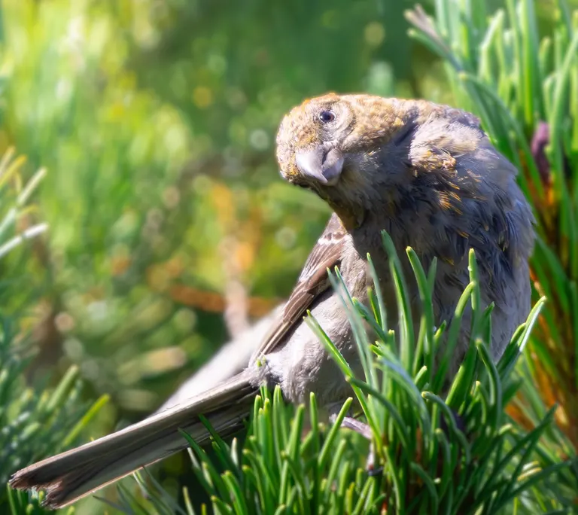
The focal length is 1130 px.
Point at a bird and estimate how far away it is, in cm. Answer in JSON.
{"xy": [363, 198], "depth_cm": 36.9}
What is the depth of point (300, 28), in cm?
52.0
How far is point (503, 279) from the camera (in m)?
0.35
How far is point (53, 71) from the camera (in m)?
0.45
